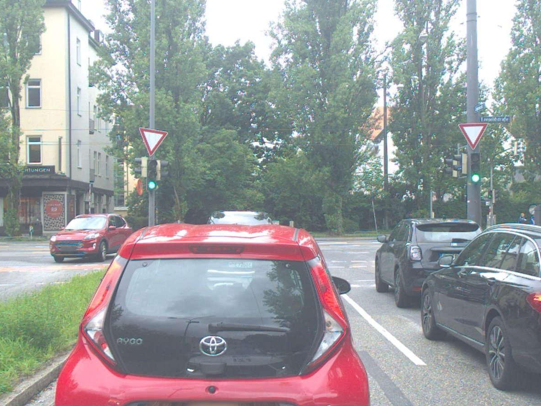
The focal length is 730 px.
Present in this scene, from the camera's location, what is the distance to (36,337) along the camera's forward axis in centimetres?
737

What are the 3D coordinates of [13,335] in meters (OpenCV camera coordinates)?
(-2.51, 1.24, 7.13)

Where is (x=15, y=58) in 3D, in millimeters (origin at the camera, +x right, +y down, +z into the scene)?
(-18267, -9846, 52543)

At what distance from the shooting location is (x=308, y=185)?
193 feet

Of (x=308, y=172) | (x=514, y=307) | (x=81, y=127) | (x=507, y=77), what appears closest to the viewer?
(x=514, y=307)

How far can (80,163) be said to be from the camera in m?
63.7

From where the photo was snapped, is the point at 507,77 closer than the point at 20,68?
No

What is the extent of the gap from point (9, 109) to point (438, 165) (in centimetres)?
3503

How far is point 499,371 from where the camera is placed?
6.98m

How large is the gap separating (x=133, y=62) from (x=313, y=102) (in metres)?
15.5

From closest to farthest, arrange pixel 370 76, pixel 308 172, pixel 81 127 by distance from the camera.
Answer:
pixel 370 76 < pixel 308 172 < pixel 81 127

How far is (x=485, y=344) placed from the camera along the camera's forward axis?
7.44 metres

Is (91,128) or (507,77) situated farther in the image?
(91,128)

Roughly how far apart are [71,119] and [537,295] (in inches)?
2283

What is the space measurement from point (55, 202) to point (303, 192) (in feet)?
65.6

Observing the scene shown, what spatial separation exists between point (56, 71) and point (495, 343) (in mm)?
56883

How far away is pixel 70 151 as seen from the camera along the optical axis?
6008cm

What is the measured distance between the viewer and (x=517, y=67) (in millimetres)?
59496

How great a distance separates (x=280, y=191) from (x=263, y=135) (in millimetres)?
19889

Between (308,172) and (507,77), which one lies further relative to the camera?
(507,77)

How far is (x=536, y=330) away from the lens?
6.06 meters

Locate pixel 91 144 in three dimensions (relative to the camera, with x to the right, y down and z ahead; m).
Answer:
(-17.38, -5.34, 71.10)

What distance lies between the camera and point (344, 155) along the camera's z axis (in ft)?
174
